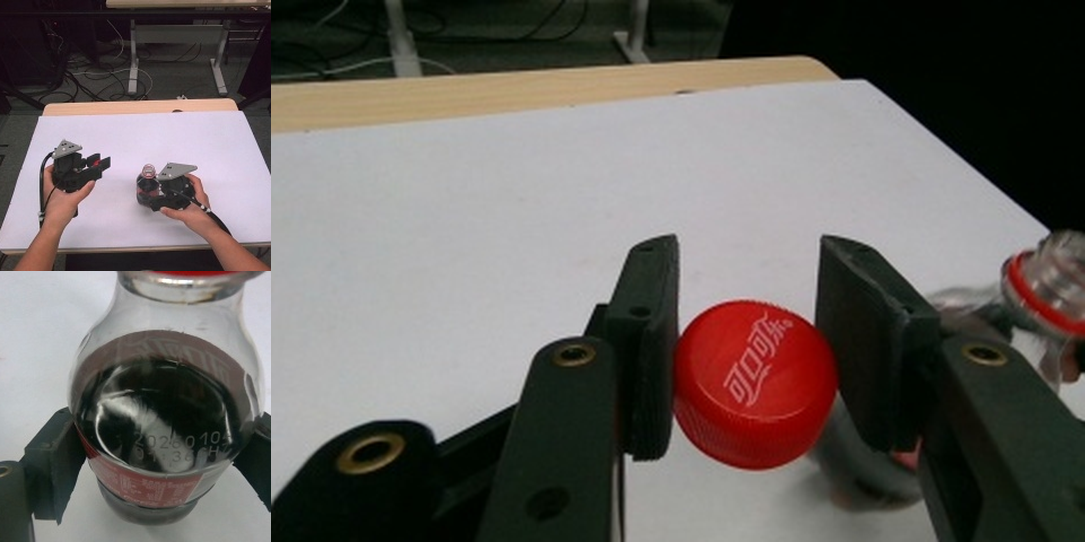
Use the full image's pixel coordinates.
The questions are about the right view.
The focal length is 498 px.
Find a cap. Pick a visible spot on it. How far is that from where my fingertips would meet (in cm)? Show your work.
Where the fingertips would meet: pixel (757, 307), depth ≈ 11.4 cm
Cap: pixel (754, 385), depth ≈ 9.1 cm
Forward = object depth − fingertip depth = 9.1 − 11.4 = -2.3 cm
Right of the fingertips ≈ -0.2 cm
Down from the fingertips ≈ 1.3 cm
Distance = √(forward² + right² + down²) = √((-2.3)² + (-0.2)² + 1.3²) = 2.6 cm
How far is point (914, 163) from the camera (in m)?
0.523
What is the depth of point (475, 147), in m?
0.374
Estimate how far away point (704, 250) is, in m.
0.367
